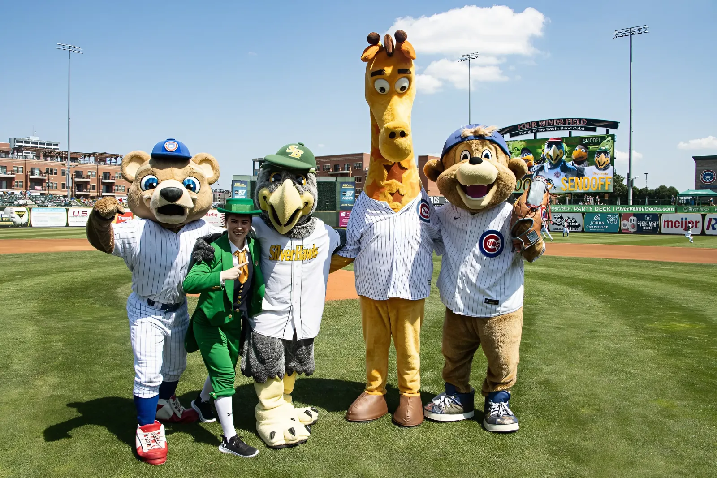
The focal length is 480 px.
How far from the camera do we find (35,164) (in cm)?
6931

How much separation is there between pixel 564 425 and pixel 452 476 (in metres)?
1.27

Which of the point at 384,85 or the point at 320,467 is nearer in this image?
the point at 320,467

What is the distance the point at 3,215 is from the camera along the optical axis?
29.4 metres

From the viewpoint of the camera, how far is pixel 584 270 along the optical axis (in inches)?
493

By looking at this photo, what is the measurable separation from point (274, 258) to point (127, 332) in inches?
153

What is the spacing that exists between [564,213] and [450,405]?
99.2 feet

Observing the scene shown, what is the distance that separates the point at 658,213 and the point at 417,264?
30.0m

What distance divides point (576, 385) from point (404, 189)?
2.64 meters

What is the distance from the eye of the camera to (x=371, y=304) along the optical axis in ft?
12.5

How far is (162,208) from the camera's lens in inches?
130

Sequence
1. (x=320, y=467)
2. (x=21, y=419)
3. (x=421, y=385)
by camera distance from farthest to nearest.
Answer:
(x=421, y=385)
(x=21, y=419)
(x=320, y=467)

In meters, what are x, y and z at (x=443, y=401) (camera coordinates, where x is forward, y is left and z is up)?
(3.89, -0.69, -1.32)

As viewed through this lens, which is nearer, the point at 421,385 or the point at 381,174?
the point at 381,174

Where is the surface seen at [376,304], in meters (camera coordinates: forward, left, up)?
(3.79, -0.14, -0.52)

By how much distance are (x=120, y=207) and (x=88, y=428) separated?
6.01 ft

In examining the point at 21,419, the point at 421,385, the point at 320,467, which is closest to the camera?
the point at 320,467

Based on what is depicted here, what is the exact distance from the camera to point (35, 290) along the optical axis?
880 centimetres

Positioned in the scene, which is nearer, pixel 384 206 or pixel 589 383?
pixel 384 206

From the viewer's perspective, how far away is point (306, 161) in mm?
3539

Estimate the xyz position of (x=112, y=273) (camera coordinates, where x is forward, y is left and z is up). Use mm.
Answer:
(10820, 5563, -790)

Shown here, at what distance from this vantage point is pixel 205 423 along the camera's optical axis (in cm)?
380

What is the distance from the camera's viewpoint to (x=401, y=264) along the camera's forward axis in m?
3.68
